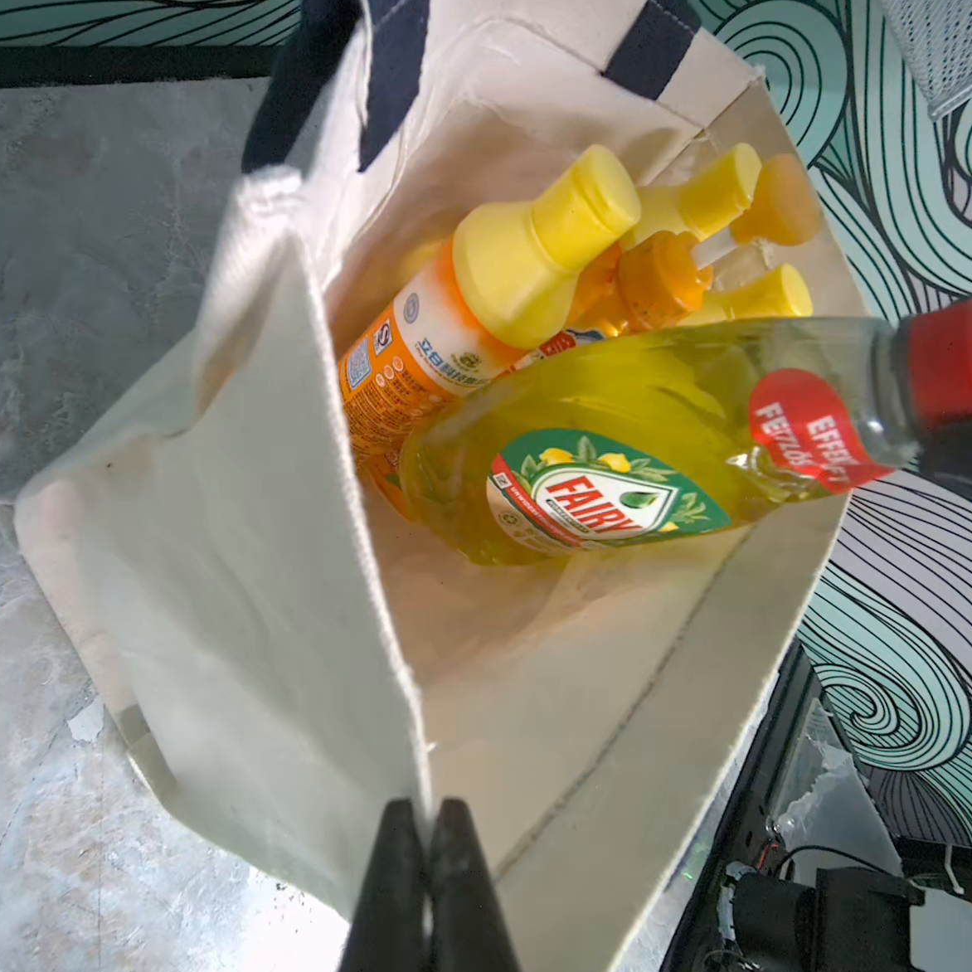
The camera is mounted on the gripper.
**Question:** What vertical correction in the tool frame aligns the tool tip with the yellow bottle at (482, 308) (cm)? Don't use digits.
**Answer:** Up by five centimetres.

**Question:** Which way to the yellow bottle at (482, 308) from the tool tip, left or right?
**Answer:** Right.

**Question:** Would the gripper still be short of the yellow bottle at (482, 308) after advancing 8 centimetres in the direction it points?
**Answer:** Yep.

